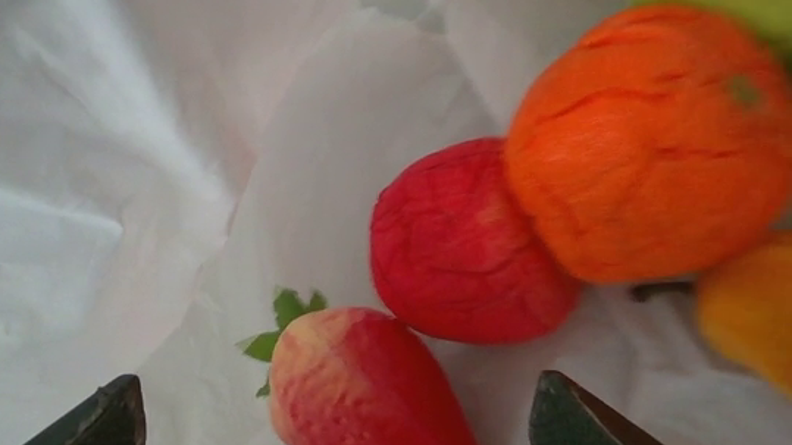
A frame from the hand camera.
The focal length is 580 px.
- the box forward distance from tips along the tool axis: not visible
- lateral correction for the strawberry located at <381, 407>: right
